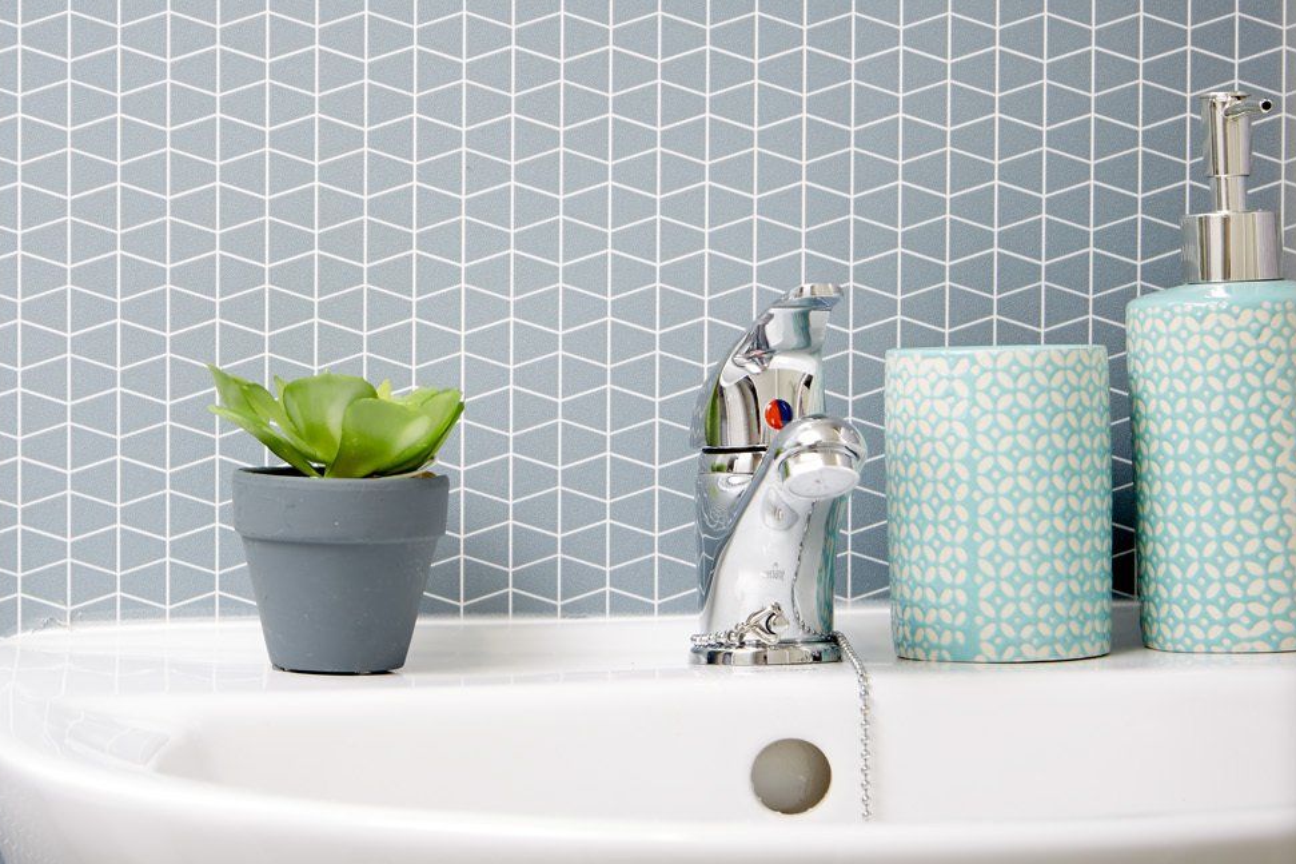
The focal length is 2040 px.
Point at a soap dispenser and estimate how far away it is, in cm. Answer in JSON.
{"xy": [1233, 426], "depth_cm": 68.4}
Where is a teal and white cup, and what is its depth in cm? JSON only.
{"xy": [999, 501], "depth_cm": 67.8}
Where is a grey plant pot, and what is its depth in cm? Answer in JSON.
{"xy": [338, 564], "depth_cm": 66.5}
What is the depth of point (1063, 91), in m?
0.775
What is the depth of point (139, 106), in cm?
74.6
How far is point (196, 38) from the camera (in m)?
0.748
